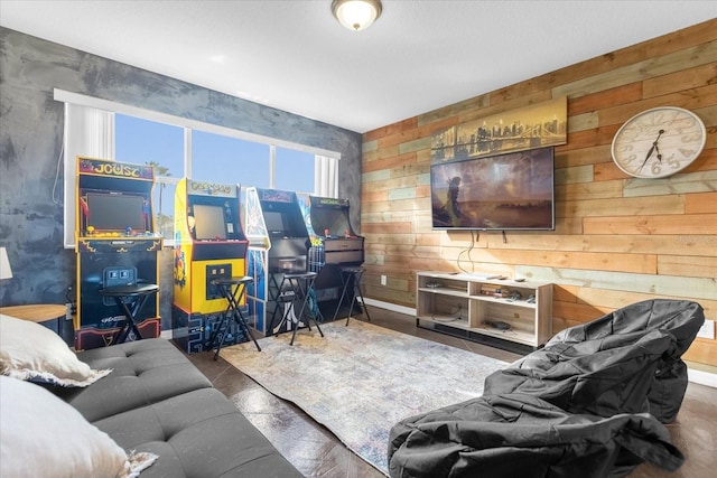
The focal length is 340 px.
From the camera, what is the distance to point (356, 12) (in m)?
2.43

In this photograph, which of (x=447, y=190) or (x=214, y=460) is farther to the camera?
(x=447, y=190)

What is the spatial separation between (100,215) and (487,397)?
3.20m

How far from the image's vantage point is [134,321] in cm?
284

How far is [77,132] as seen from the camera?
309cm

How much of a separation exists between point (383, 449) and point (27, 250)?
3265 mm

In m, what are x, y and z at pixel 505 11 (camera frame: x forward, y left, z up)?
(2.52, -1.09, 1.69)

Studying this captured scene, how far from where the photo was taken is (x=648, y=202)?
9.39ft

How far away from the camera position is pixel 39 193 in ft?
9.56

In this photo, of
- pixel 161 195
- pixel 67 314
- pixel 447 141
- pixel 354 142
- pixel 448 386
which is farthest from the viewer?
pixel 354 142

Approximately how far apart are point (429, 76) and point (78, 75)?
332cm

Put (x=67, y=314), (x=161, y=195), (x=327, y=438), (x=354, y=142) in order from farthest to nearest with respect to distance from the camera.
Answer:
(x=354, y=142)
(x=161, y=195)
(x=67, y=314)
(x=327, y=438)

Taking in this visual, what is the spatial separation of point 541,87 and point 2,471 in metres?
4.34

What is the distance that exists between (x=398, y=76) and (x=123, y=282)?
10.6 feet

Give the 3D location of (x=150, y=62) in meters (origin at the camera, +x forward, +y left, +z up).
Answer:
(3.29, 2.01, 1.71)

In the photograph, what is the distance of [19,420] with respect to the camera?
25.7 inches

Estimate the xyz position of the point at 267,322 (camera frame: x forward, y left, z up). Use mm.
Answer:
(3762, 1009, -928)

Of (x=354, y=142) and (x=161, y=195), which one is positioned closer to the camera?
(x=161, y=195)

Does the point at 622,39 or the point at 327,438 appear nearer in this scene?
the point at 327,438

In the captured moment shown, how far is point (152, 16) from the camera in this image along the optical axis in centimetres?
261

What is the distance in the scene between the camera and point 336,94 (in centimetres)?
400

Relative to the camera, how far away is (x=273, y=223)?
420 cm

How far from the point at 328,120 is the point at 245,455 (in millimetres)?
4558
